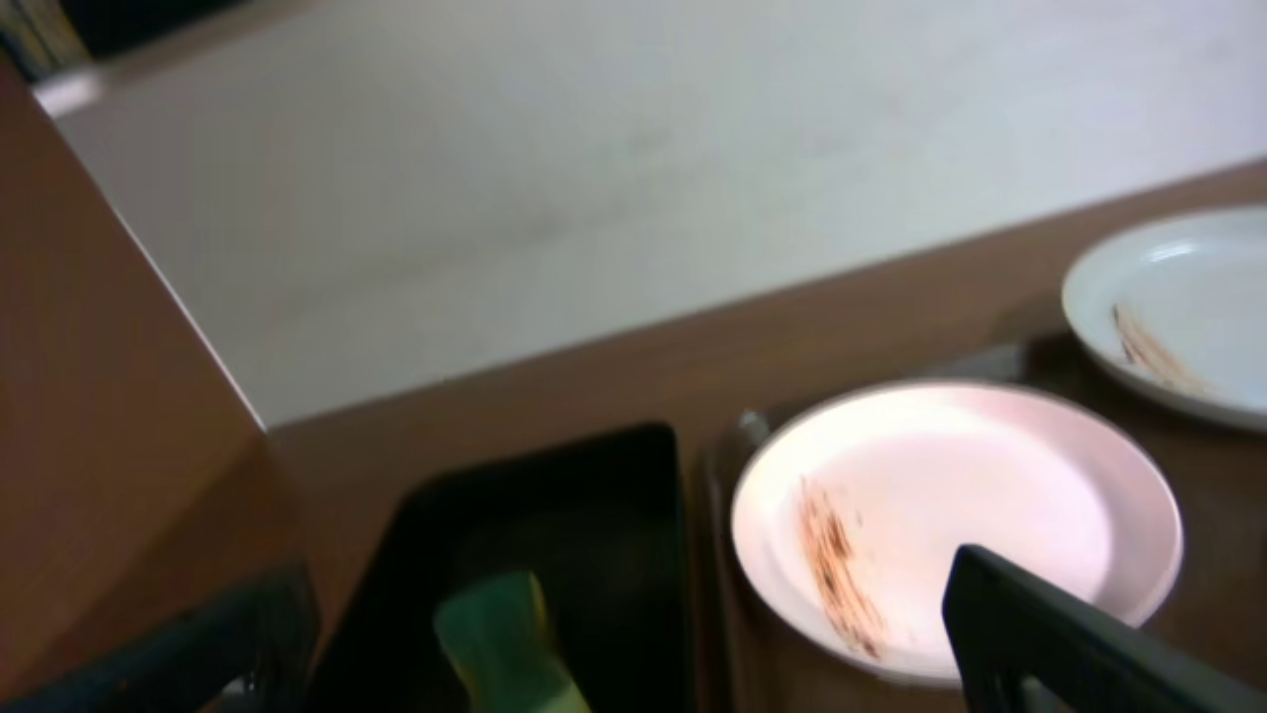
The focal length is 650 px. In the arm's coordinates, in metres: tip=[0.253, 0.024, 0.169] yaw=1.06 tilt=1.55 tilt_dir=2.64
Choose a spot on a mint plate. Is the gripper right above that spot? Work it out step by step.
Mint plate: pixel (1178, 315)
Where the gripper would land: below the image
Offset right in the image ≈ 0.280 m
Offset up in the image ≈ 0.276 m
Image right, in the arm's axes = (cos(yaw), sin(yaw)) = (cos(1.06), sin(1.06)) = (0.489, 0.872)
Image up, in the arm's axes = (-sin(yaw), cos(yaw)) = (-0.872, 0.489)
Move = offset right × image right + offset up × image up = 0.280 × (0.489, 0.872) + 0.276 × (-0.872, 0.489) = (-0.104, 0.379) m
New position = tip + move = (0.253, 0.024) + (-0.104, 0.379) = (0.149, 0.403) m
Length of the move = √((-0.104)² + 0.379²) = 0.393 m
Lined up (within 0.02 m)? 0.393 ≥ 0.02, so no
